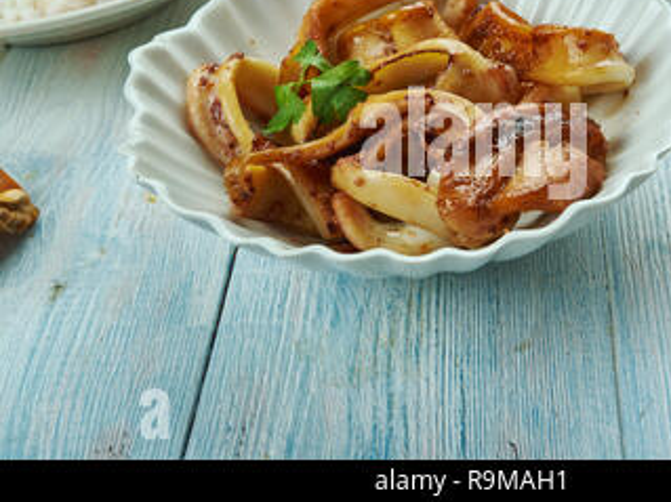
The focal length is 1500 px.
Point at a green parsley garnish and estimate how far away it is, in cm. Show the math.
Position in the image: (322, 91)
Edges: (266, 129), (362, 68)
Size in the image = √((362 − 266)² + (129 − 68)²) = 114 px
Actual size ≈ 3.5 cm
Distance from the camera = focal length × actual size / size in the image = 1500 × 3.5 / 114 = 46.1 cm
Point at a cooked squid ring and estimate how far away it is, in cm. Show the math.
Position in the image: (364, 124)
Edges: (242, 162), (470, 101)
Size in the image = √((470 − 242)² + (162 − 101)²) = 236 px
Actual size ≈ 7.0 cm
Distance from the camera = focal length × actual size / size in the image = 1500 × 7.0 / 236 = 44.5 cm
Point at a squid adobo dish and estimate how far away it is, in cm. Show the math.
Position in the image: (411, 118)
Edges: (196, 135), (629, 89)
Size in the image = √((629 − 196)² + (135 − 89)²) = 435 px
Actual size ≈ 13.2 cm
Distance from the camera = focal length × actual size / size in the image = 1500 × 13.2 / 435 = 45.5 cm
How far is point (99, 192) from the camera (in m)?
0.51
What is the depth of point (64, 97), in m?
0.55
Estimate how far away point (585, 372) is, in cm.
43.2
